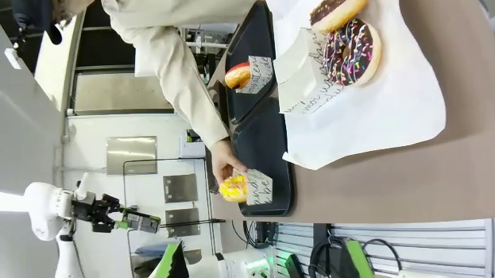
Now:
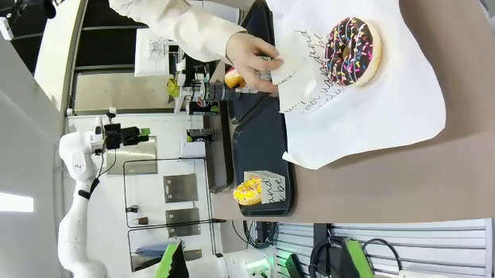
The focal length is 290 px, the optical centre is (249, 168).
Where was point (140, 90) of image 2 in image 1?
[140, 91]
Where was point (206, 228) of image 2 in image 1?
[206, 228]
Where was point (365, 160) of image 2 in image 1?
[364, 160]
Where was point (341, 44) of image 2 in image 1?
[341, 44]
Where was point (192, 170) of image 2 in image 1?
[192, 170]
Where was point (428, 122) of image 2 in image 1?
[428, 123]
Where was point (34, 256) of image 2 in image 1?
[34, 256]
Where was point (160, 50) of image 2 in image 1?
hidden
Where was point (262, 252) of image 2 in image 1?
[262, 252]
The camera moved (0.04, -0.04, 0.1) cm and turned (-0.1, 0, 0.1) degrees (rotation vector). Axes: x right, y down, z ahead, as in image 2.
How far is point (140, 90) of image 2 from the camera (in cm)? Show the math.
Match in image 1: (140, 91)
Lens distortion: too large to triangulate
Depth ~ 341.5 cm
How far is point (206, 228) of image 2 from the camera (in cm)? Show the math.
Match in image 1: (206, 228)
Lens distortion: small
Corrected for the turn = (206, 228) rotated by (0.1, 0, -0.1) degrees = (206, 228)
Disparity in x = 206 - 206 = 0 px, too small to triangulate
Depth ~ 334.8 cm
